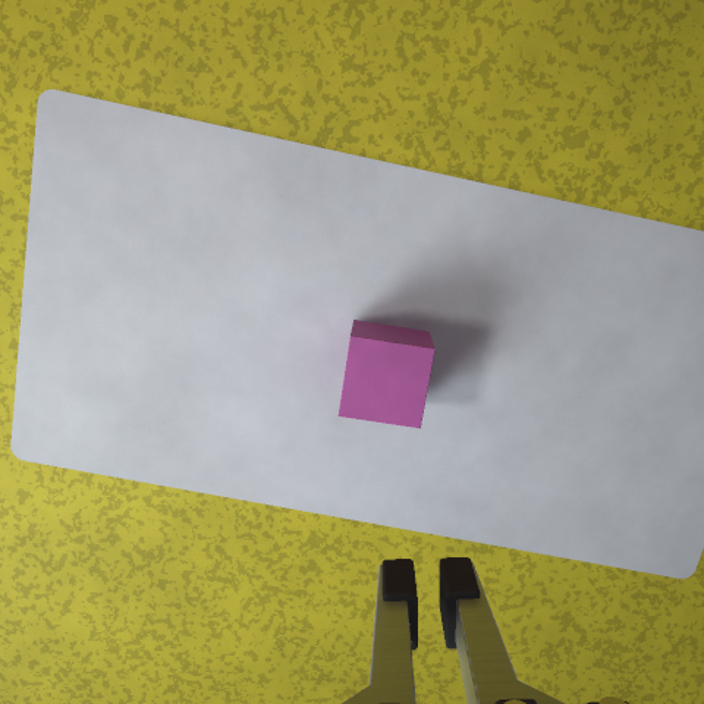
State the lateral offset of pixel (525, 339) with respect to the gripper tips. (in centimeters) 8.1 right
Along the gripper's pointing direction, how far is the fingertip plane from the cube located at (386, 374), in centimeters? 21.0
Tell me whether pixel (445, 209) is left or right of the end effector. right
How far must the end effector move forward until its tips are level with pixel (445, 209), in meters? 0.255
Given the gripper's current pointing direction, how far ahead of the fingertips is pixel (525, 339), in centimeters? 25.6
